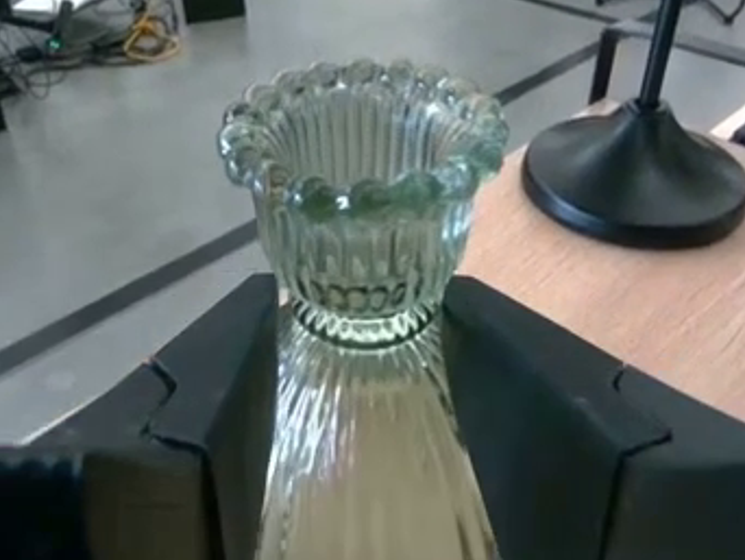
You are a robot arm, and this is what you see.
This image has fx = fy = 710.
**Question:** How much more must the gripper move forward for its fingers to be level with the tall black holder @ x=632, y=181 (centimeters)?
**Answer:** 10.4 cm

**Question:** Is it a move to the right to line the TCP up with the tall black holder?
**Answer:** yes

